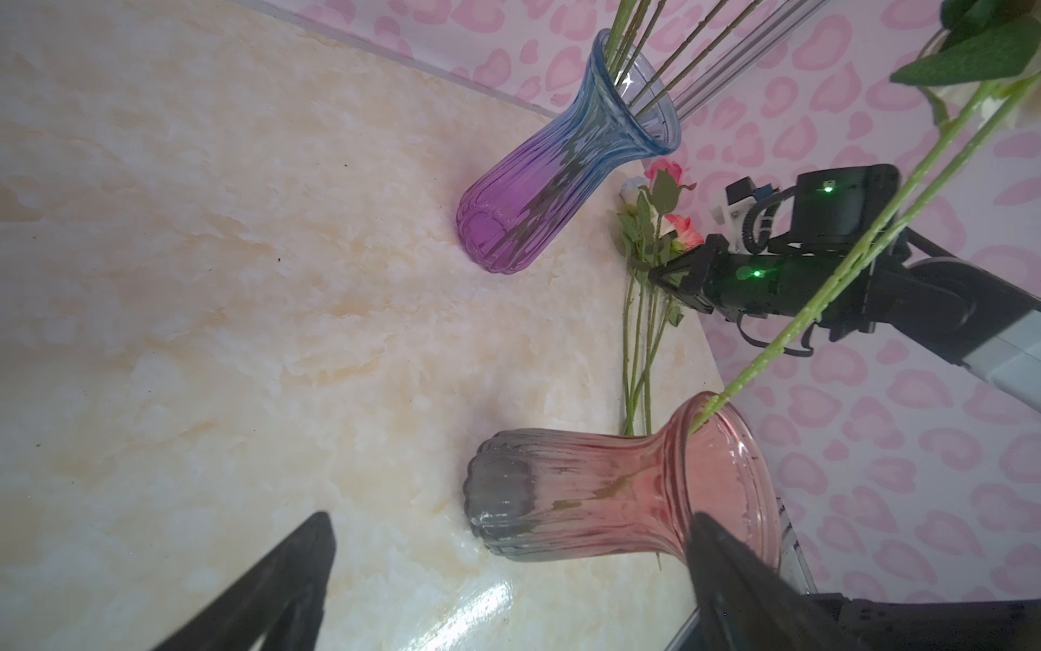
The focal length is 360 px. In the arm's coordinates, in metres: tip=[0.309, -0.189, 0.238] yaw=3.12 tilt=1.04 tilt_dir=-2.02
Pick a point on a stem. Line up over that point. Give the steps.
Stem: at (811, 313)
Where the gripper would land: (320, 518)
Gap right in the image ≈ 0.149 m
Gap up in the image ≈ 0.083 m
Image right, in the arm's axes = (cos(yaw), sin(yaw)) = (cos(3.12), sin(3.12)) = (-1.000, 0.022)
Image up, in the arm's axes = (-sin(yaw), cos(yaw)) = (-0.022, -1.000)
Move = gap right × image right + gap up × image up = 0.149 × (-1.000, 0.022) + 0.083 × (-0.022, -1.000) = (-0.151, -0.080) m
New position = tip + move = (0.309, -0.189) + (-0.151, -0.080) = (0.158, -0.269) m
Length of the move = √((-0.151)² + (-0.080)²) = 0.171 m
Lined up to begin with (within 0.02 m)? 0.171 ≥ 0.02, so no
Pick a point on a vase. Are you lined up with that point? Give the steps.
Vase: at (522, 202)
Where the gripper would land: (320, 518)
Gap right in the image ≈ 0.113 m
Gap up in the image ≈ 0.259 m
Image right, in the arm's axes = (cos(yaw), sin(yaw)) = (cos(3.12), sin(3.12)) = (-1.000, 0.022)
Image up, in the arm's axes = (-sin(yaw), cos(yaw)) = (-0.022, -1.000)
Move = gap right × image right + gap up × image up = 0.113 × (-1.000, 0.022) + 0.259 × (-0.022, -1.000) = (-0.119, -0.257) m
New position = tip + move = (0.309, -0.189) + (-0.119, -0.257) = (0.190, -0.446) m
Length of the move = √((-0.119)² + (-0.257)²) = 0.283 m
Lined up (within 0.02 m)? 0.283 ≥ 0.02, so no
